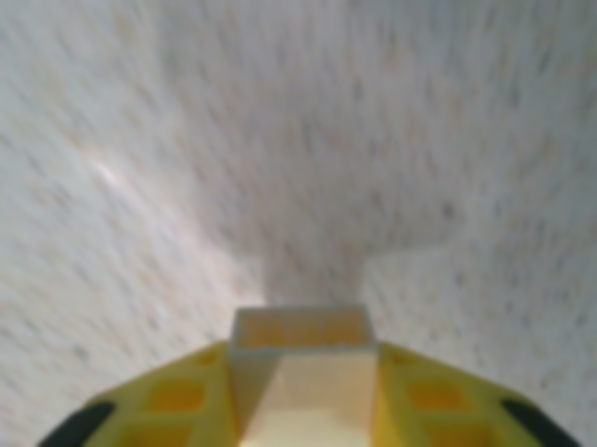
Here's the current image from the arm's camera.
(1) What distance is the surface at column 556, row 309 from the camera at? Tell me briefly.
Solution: About 4.8 in.
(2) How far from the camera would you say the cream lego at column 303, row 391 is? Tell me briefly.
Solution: I'd estimate 3.1 in.
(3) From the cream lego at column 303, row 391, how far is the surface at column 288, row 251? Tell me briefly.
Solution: The distance is about 1.9 in.
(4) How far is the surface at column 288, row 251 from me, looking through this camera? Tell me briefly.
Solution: 4.7 in.
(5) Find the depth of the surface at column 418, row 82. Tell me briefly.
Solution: Close to 4.1 in.
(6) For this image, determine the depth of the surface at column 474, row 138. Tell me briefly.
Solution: Its depth is about 4.3 in.
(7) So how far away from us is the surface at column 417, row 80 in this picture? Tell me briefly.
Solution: It's roughly 4.1 in from the lens.
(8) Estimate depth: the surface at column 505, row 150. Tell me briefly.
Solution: Roughly 4.3 in.
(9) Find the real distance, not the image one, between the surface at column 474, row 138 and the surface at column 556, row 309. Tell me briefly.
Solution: I get 2.6 in.
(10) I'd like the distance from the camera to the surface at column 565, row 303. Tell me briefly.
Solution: That's 4.8 in.
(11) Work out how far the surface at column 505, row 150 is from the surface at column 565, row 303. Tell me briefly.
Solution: Somewhere around 2.3 in.
